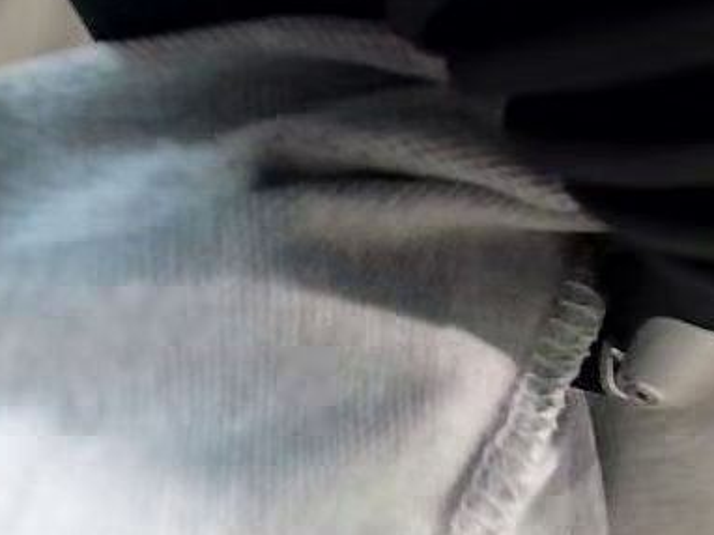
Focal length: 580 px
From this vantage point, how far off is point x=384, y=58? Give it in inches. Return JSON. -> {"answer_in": 3.7}
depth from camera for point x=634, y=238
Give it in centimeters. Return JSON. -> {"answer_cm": 8.6}
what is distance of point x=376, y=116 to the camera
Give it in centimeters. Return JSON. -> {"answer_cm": 9.8}
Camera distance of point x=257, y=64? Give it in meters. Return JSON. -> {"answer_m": 0.095}
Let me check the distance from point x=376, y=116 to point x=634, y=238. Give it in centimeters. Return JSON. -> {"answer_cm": 4.3}
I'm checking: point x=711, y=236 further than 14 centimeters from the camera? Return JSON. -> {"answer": false}
